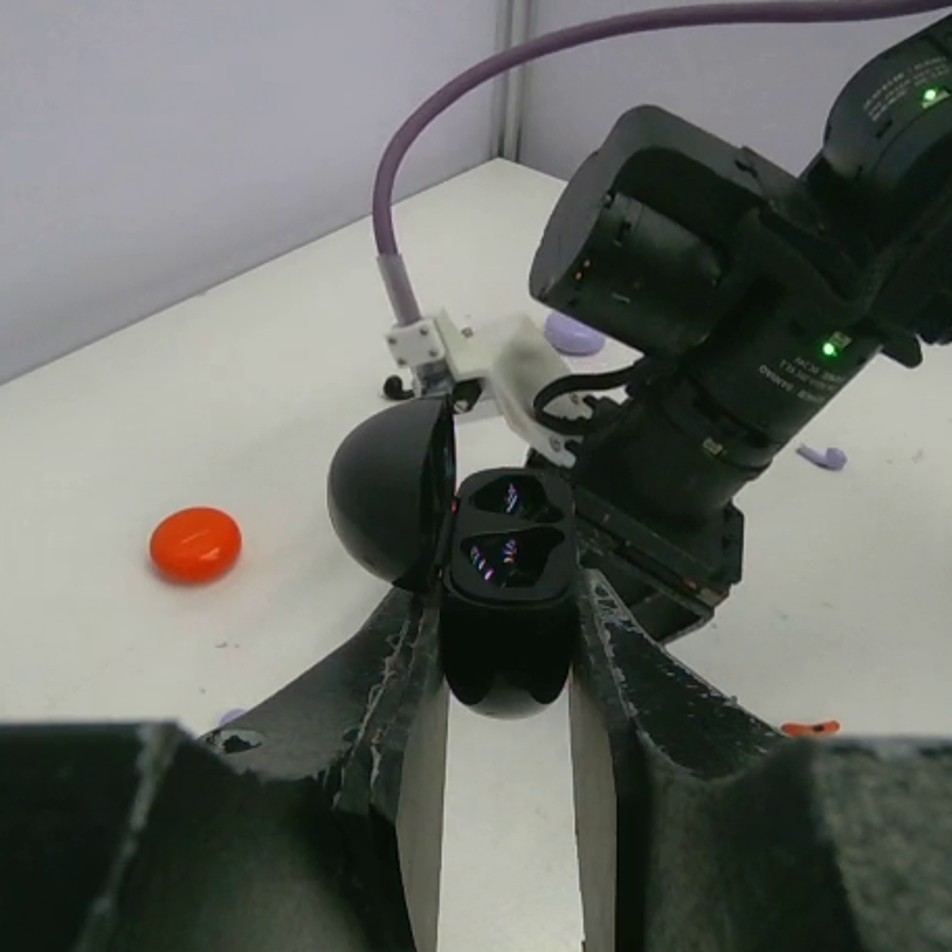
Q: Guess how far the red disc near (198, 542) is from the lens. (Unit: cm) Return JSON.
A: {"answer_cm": 45.2}
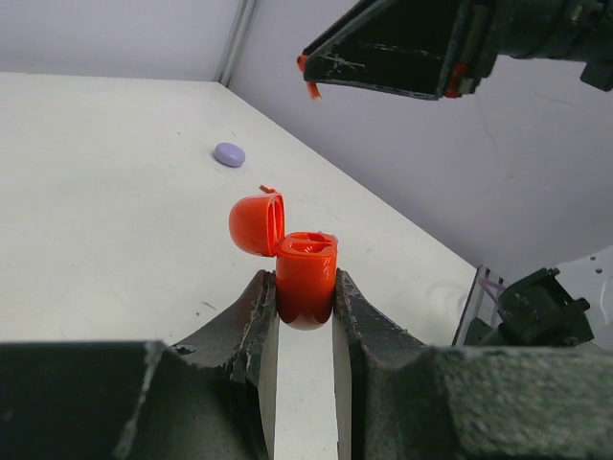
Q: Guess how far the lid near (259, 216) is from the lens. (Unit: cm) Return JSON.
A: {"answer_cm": 12.1}
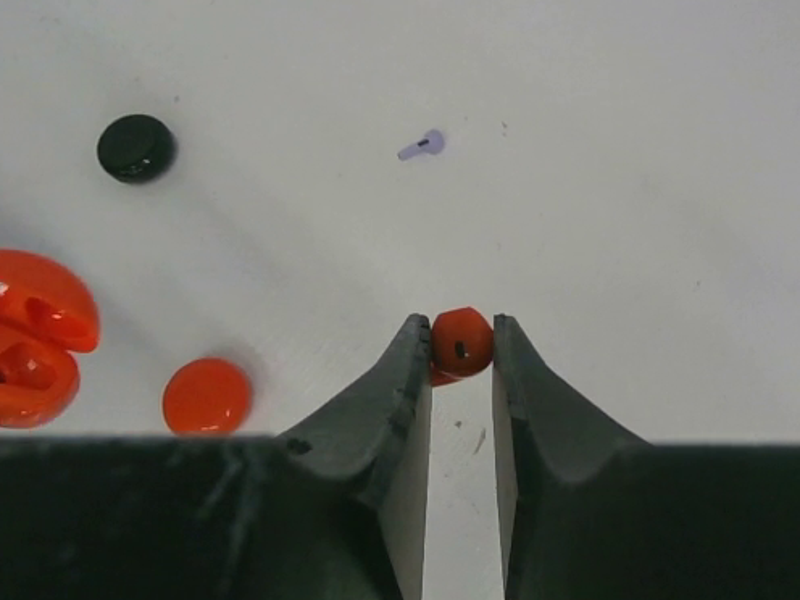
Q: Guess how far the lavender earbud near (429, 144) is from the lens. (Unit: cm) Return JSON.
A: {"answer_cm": 43.5}
